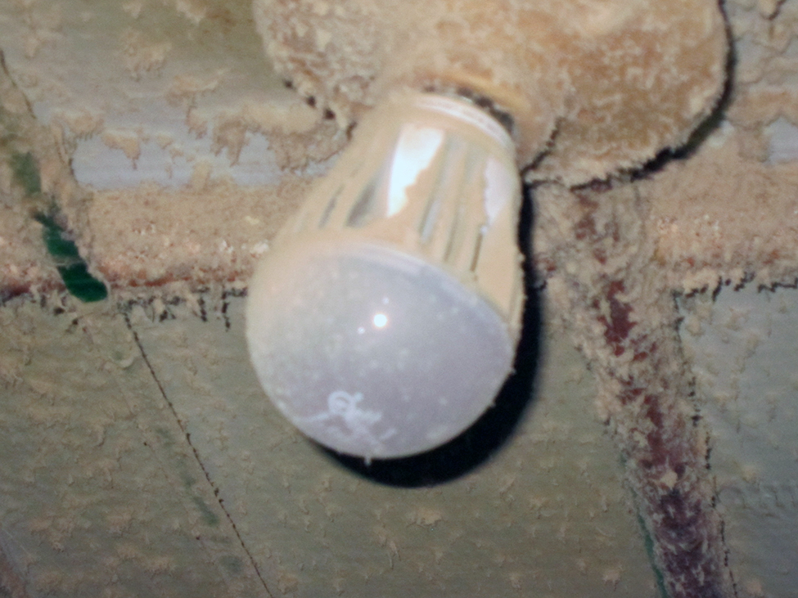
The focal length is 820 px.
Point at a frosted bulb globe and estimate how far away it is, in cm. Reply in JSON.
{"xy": [396, 285], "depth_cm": 17.2}
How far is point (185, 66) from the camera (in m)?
0.241
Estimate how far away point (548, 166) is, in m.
0.207
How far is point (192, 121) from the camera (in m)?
0.252
